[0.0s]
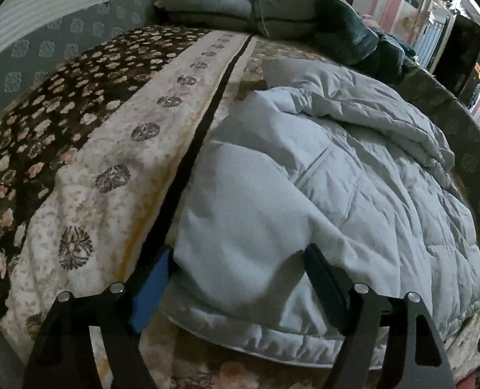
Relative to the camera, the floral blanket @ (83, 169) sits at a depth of 208 mm.
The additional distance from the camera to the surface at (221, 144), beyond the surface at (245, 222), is 33 mm.
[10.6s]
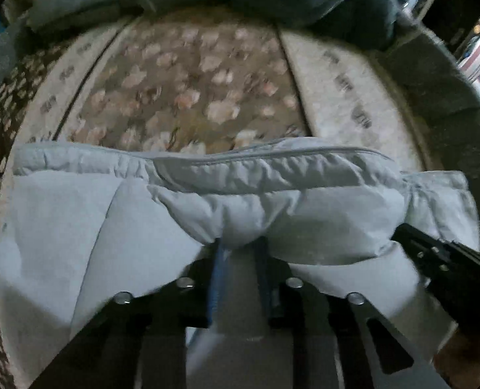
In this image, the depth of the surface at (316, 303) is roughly 65 mm.
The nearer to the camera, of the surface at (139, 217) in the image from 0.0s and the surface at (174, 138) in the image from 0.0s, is the surface at (139, 217) in the image from 0.0s.
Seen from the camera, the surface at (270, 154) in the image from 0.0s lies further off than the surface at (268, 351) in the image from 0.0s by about 59 mm.
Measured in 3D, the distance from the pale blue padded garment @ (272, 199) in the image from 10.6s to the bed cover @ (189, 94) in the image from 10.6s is 244 mm.
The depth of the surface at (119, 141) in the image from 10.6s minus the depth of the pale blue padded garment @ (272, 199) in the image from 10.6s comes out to 124 mm.
